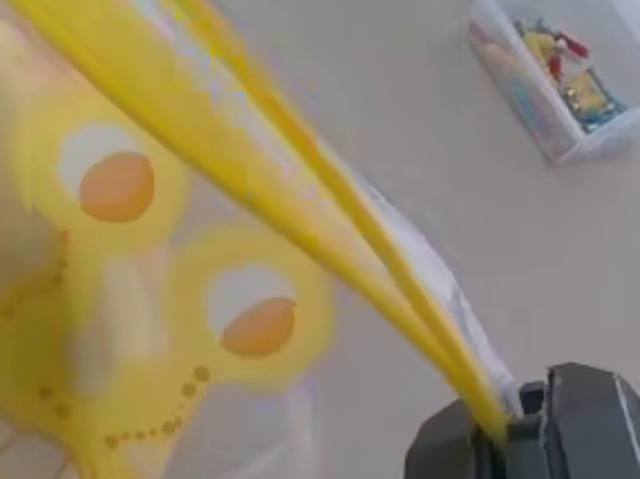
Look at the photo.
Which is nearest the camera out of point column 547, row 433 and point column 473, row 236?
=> point column 547, row 433
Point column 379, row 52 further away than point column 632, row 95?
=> nope
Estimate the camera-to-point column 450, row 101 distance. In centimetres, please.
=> about 40.2 cm
